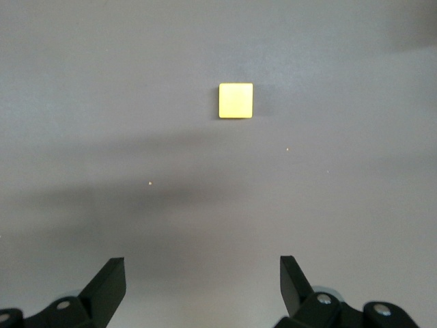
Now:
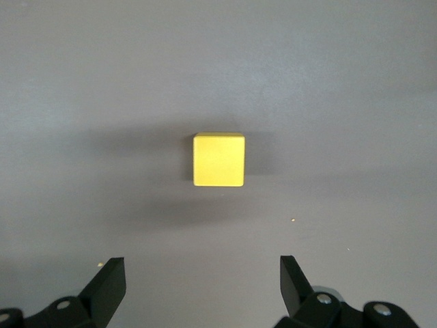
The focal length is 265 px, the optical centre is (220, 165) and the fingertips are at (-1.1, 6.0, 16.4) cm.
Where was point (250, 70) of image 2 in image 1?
[256, 41]
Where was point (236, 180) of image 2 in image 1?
[247, 113]
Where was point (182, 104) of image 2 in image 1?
[209, 65]
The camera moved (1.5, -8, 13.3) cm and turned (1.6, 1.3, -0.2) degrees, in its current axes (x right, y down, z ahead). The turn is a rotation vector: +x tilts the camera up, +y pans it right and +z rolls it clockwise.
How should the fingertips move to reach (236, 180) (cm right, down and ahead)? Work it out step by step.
Same point in image 1: (247, 113)
Lens distortion: small
Without the rotation = (247, 113) rotated by (-1.6, -1.3, 0.2) degrees = (241, 121)
Shift in y = 121 - 180 = -59 px
Pixels from centre = 121 - 165 = -44 px
Depth = (focal length * move down - pixels from centre * move ahead) / shift = (265 * (-8) - (-44) * 13.3) / (-59) = (-2120 - (-585.2)) / (-59) = -1534.8 / (-59) = 26.0 cm
Right of the camera = (x - centre x) * depth / focal length = (236 - 220) * 26.0 / 265 = 1.6 cm
Down from the camera = (y - centre y) * depth / focal length = (180 - 165) * 26.0 / 265 = 1.5 cm
From the fingertips = (right, down, depth) - fingertips = (1.6, 1.5, 26.0) - (-1.1, 6.0, 16.4) = (2.7, -4.5, 9.6) cm
Would the fingertips close on that exact spot? no
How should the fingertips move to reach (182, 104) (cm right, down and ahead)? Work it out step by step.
Same point in image 1: (209, 65)
Lens distortion: small
Without the rotation = (209, 65) rotated by (-1.6, -1.3, 0.2) degrees = (203, 73)
Shift in y = 73 - 104 = -31 px
Pixels from centre = 73 - 165 = -92 px
Depth = (focal length * move down - pixels from centre * move ahead) / shift = (265 * (-8) - (-92) * 13.3) / (-31) = (-2120 - (-1223.6)) / (-31) = -896.4 / (-31) = 28.9 cm
Right of the camera = (x - centre x) * depth / focal length = (182 - 220) * 28.9 / 265 = -4.1 cm
Down from the camera = (y - centre y) * depth / focal length = (104 - 165) * 28.9 / 265 = -6.7 cm
From the fingertips = (right, down, depth) - fingertips = (-4.1, -6.7, 28.9) - (-1.1, 6.0, 16.4) = (-3.0, -12.7, 12.5) cm
Would the fingertips close on that exact spot? no
